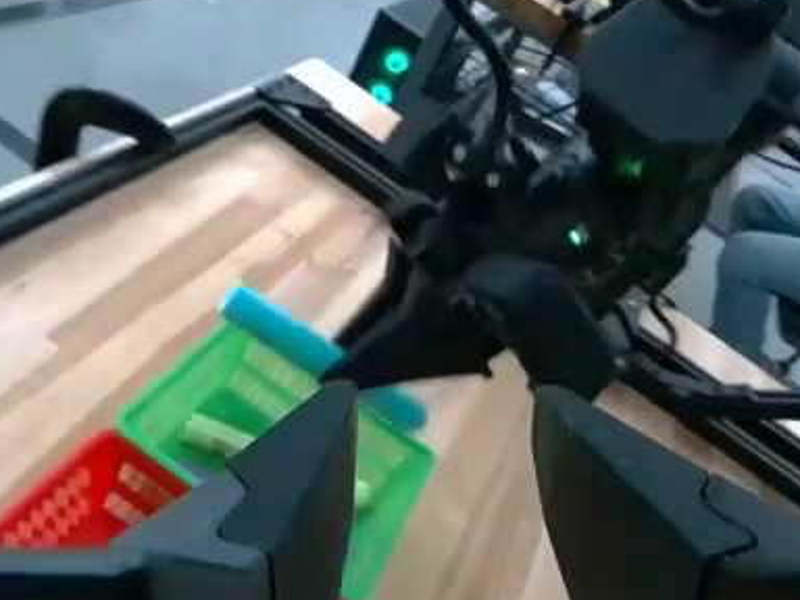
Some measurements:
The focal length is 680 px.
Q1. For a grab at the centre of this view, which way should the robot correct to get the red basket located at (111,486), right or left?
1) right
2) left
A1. 2)

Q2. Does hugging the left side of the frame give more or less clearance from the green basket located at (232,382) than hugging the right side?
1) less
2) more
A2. 1)

